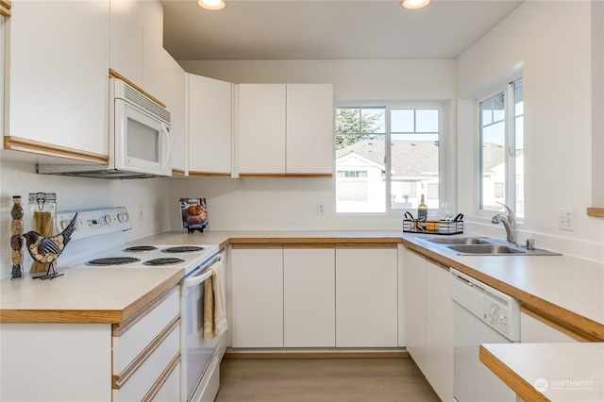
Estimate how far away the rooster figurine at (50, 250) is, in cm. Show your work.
Edges: (78, 212), (33, 278)
True size ≈ 28.7 cm
Size in the image = sqrt((78 - 33)^2 + (278 - 212)^2) = 80 px
Focal length ≈ 340 px
Distance from the camera = focal length * true size / size in the image = 340 * 28.7 / 80 = 122.0 cm
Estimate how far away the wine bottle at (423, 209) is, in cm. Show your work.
Edges: (423, 193), (423, 222)
True size ≈ 23.9 cm
Size in the image = 222 - 193 = 29 px
Distance from the camera = focal length * true size / size in the image = 340 * 23.9 / 29 = 280.2 cm
